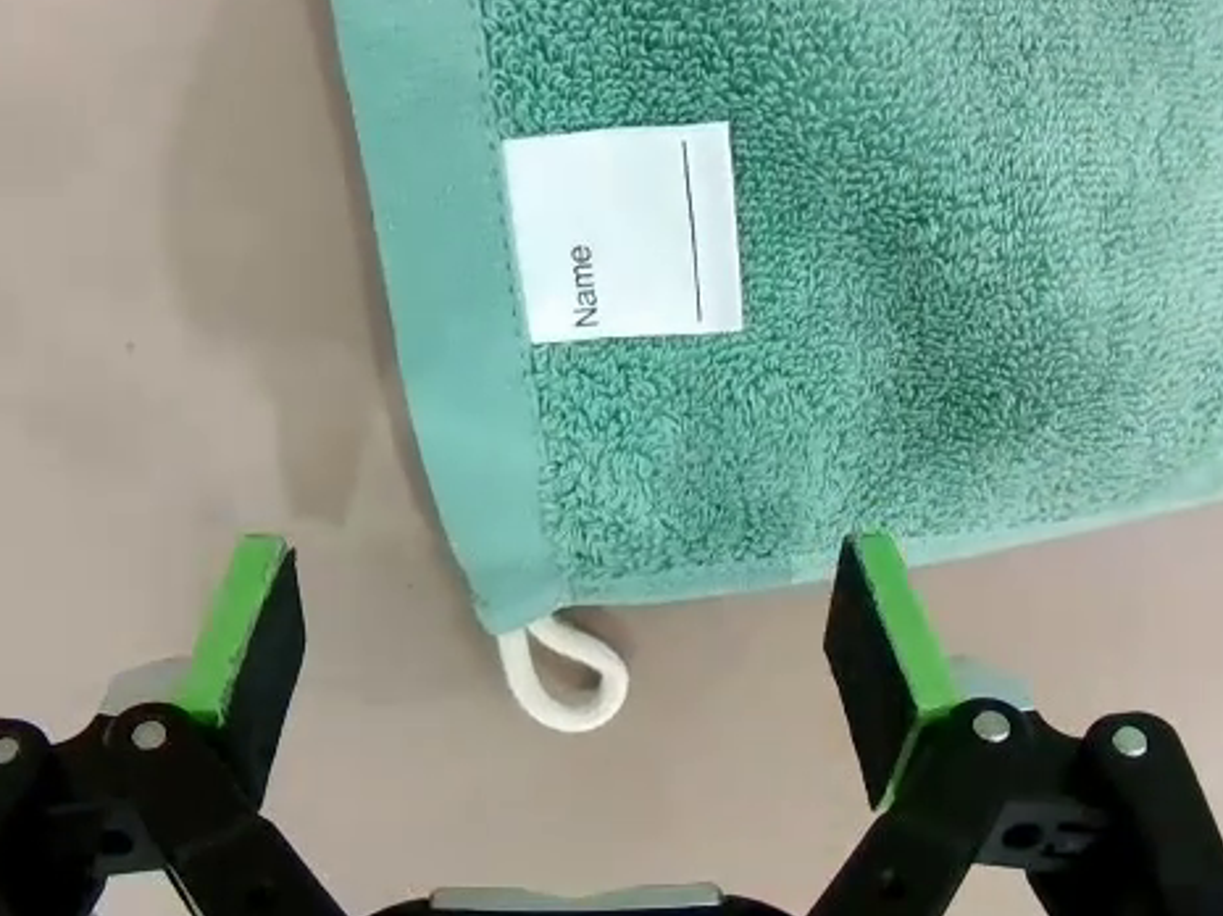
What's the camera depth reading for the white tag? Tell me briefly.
Close to 13.4 cm.
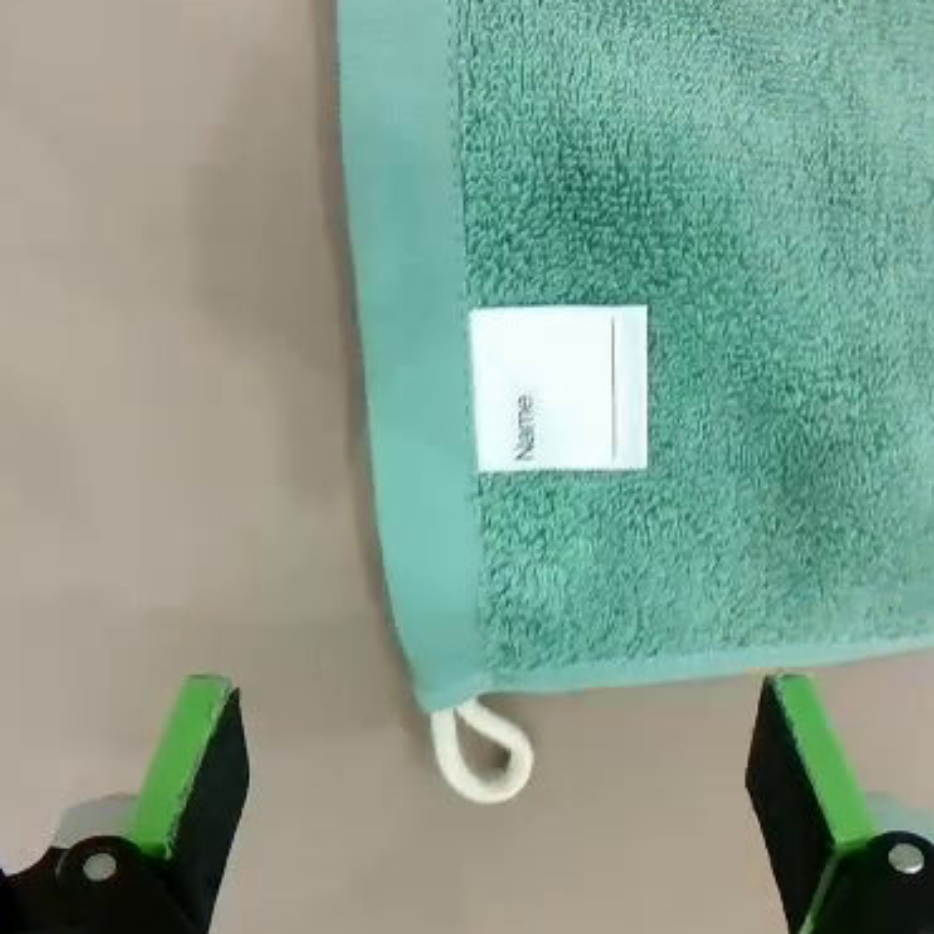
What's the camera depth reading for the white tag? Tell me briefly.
Close to 16.3 cm.
